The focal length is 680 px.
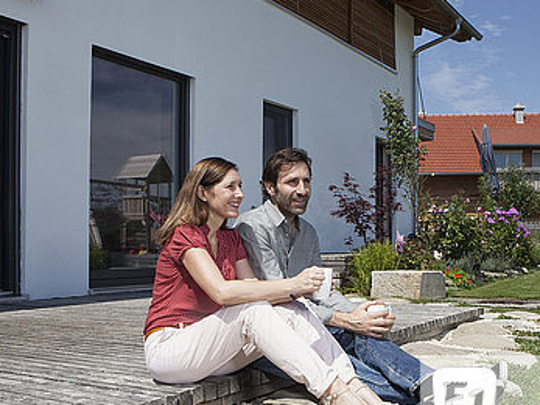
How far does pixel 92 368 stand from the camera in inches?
114

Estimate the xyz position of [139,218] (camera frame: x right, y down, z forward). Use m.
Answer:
(-1.29, 0.17, 6.89)

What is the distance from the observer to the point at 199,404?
264cm

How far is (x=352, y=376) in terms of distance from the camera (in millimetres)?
2511

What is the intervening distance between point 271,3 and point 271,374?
6.89 m

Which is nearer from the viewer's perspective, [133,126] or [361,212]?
[133,126]

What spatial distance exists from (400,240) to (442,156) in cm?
2322

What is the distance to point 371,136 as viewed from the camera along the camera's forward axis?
12.0 m

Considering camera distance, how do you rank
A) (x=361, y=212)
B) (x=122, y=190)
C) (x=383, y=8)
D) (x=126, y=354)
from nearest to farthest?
1. (x=126, y=354)
2. (x=122, y=190)
3. (x=361, y=212)
4. (x=383, y=8)

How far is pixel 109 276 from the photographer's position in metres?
6.60

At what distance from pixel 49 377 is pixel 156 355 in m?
0.45

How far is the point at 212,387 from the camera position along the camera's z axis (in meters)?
2.69

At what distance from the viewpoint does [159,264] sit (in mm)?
2839

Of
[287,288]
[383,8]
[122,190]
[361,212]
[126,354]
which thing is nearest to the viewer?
[287,288]

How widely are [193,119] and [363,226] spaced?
140 inches

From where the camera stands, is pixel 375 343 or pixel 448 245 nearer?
pixel 375 343

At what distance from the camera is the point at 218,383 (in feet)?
8.93

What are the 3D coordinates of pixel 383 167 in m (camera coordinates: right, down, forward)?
(1.79, -0.55, 10.68)

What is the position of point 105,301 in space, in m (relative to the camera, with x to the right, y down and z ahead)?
(-1.37, 0.83, 5.79)

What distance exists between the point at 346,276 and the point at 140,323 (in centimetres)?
484

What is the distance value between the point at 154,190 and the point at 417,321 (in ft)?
11.6

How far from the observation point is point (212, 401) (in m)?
2.71

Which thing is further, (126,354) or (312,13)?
(312,13)
